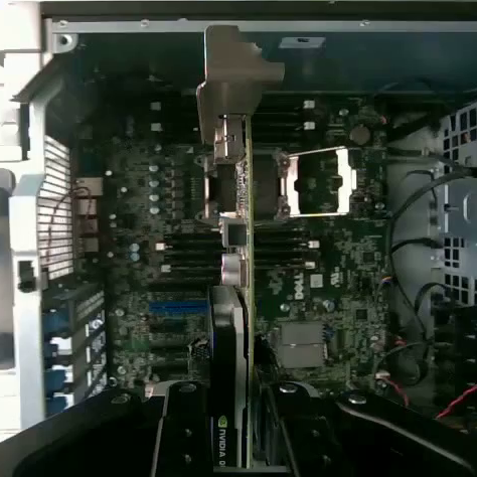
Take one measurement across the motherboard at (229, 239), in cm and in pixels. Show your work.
Real size ~ 28.4 cm
Opposite edges: (98, 238), (384, 241)
Size in pixels = sqrt((384 - 98)**2 + (241 - 238)**2) = 286 px
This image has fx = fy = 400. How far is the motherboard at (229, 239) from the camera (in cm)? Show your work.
Depth = focal length * real size / size in pixels = 400 * 28.4 / 286 = 39.7 cm
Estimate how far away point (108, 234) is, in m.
0.385
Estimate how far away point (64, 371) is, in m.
0.282
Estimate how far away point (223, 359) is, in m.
0.133
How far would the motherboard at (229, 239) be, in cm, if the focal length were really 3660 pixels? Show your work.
Depth = focal length * real size / size in pixels = 3660 * 28.4 / 286 = 363.4 cm
